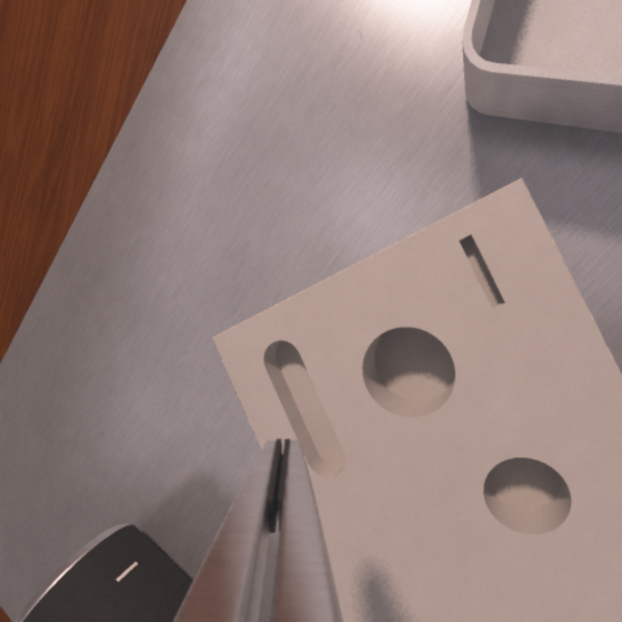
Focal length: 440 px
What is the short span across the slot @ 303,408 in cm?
1.8
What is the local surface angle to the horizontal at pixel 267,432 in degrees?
0
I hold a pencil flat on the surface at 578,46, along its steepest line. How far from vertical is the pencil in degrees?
90
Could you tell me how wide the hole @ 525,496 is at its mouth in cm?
2.9
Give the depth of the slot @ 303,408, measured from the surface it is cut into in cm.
1.3
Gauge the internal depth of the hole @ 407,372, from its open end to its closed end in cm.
2.3
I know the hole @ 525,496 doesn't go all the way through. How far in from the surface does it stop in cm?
1.8
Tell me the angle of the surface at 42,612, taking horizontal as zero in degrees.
30
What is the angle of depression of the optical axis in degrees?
69
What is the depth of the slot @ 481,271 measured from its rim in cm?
0.7
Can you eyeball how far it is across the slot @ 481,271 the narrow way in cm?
0.5
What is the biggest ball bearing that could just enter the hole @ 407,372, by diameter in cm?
3.6
